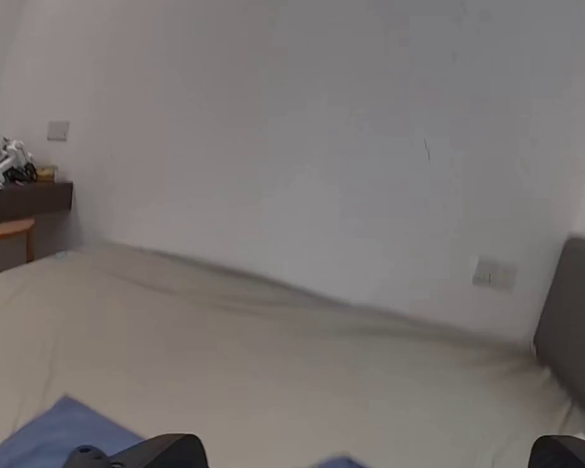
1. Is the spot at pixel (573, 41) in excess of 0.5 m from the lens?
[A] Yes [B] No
A
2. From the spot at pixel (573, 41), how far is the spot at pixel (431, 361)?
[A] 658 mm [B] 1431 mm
B
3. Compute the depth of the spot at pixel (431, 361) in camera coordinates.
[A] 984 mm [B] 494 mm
A
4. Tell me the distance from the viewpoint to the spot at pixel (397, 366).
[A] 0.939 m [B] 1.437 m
A
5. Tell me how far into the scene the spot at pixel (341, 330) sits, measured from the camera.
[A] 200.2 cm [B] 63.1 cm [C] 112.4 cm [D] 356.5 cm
C
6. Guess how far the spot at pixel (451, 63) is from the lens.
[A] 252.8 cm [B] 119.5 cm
B
